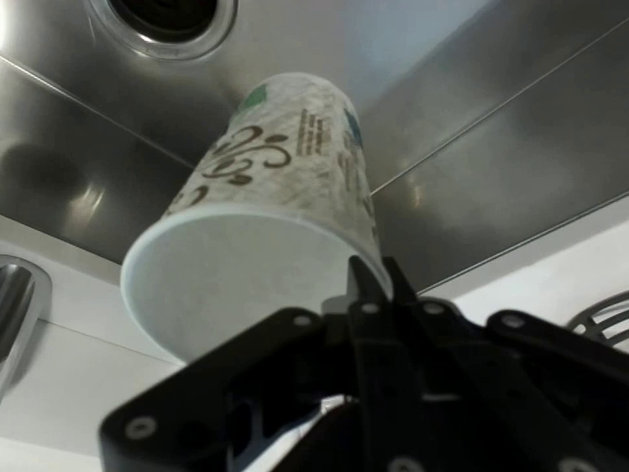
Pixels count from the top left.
* **farther object (the white paper cup at (287, 157) | point (564, 307)):** point (564, 307)
* **the steel sink at (451, 164) depth estimate (millimeters):** 480
* **distance from camera to point (55, 381) (millimeters):** 407
* **depth at point (111, 379) (millimeters):** 440
* **the white paper cup at (287, 157) → the steel sink at (451, 164) length (millimeters):** 357
* **point (612, 77) observed depth (millimeters):** 388
* **camera range to point (476, 196) (millimeters):** 431
